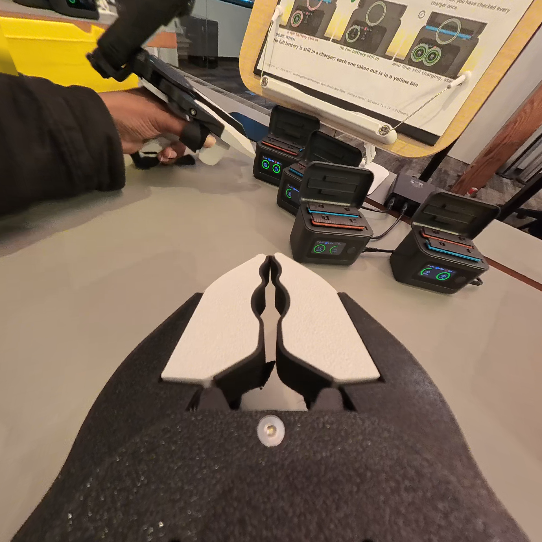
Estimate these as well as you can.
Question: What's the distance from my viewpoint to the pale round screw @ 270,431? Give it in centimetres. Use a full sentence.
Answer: The camera sees the pale round screw @ 270,431 at a depth of 5.2 centimetres.

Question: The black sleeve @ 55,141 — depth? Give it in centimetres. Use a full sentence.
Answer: Along the camera's viewing axis, the black sleeve @ 55,141 is 20.0 centimetres out.

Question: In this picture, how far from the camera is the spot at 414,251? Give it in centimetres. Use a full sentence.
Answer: The spot at 414,251 is at a depth of 24.1 centimetres.

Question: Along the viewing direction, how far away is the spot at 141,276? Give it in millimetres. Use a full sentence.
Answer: Looking through the camera, the spot at 141,276 is about 209 millimetres away.

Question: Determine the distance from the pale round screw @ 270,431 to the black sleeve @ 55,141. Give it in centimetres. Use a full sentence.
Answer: Measured point to point, the pale round screw @ 270,431 and the black sleeve @ 55,141 are 28.4 centimetres apart.

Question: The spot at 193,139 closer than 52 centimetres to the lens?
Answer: Yes

